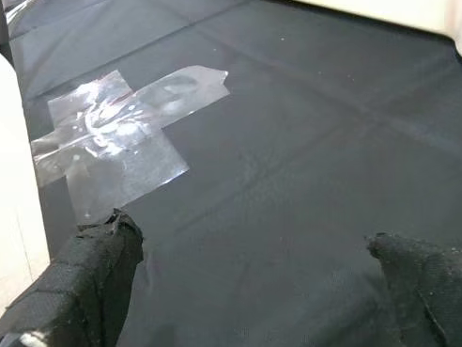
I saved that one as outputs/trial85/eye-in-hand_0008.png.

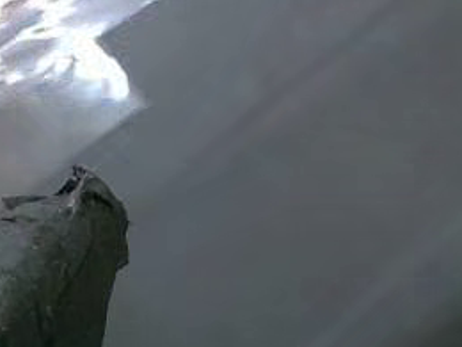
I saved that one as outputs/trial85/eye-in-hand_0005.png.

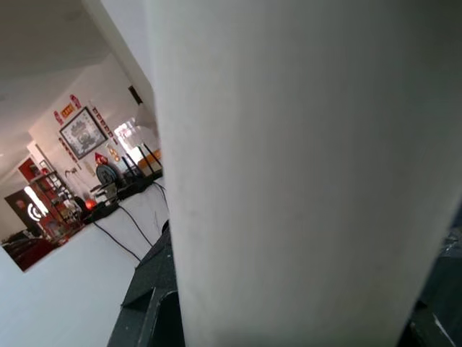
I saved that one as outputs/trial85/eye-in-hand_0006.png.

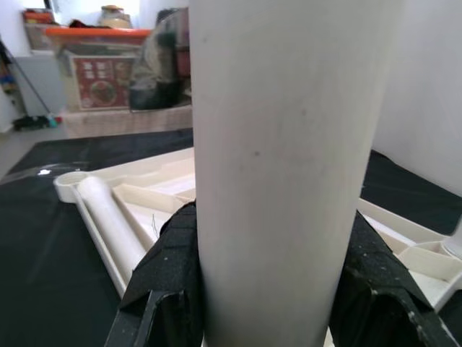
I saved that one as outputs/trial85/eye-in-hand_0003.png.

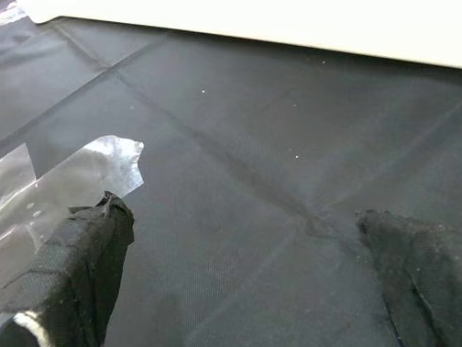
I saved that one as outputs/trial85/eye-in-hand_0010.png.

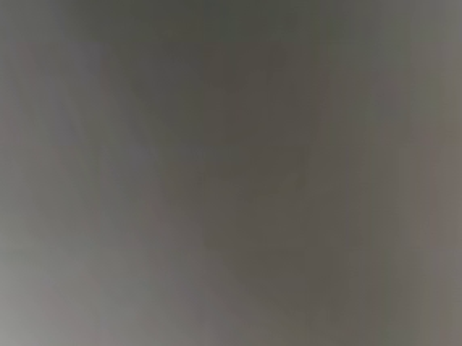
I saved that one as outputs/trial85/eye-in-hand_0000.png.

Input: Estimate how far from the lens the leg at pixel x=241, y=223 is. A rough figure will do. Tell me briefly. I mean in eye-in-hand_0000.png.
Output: About 5 centimetres from the camera.
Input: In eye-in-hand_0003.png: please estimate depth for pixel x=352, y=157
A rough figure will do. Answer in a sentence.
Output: That's 6 centimetres.
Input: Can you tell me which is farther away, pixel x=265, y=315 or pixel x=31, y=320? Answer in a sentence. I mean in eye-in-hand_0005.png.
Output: Pixel x=265, y=315 is the more distant one.
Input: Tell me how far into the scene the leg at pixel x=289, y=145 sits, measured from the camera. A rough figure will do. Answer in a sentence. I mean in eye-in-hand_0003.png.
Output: It's about 5 centimetres away.
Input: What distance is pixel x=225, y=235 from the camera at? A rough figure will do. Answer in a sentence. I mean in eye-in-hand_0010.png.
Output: It's 15 centimetres away.
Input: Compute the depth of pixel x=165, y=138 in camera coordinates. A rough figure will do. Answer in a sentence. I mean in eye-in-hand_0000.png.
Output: Its depth is about 4 centimetres.
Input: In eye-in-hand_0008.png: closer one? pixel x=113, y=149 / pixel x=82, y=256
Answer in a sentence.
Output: Pixel x=82, y=256 sits closer.
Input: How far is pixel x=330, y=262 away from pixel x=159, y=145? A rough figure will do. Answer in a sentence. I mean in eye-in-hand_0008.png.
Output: They're about 13 centimetres apart.
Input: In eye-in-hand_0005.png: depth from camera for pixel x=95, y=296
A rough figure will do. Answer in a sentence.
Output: I'd estimate 9 centimetres.
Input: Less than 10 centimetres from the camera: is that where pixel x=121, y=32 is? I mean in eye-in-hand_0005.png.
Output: No.
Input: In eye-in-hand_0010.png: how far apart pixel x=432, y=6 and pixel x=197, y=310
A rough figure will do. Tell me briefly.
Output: Around 15 centimetres.
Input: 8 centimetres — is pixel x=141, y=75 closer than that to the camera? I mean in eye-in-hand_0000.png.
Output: Yes.
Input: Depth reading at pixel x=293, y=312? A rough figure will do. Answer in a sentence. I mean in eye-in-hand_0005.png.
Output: It's about 15 centimetres away.
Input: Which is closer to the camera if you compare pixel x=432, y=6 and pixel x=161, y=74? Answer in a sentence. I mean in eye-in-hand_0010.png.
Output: I'd say pixel x=432, y=6.
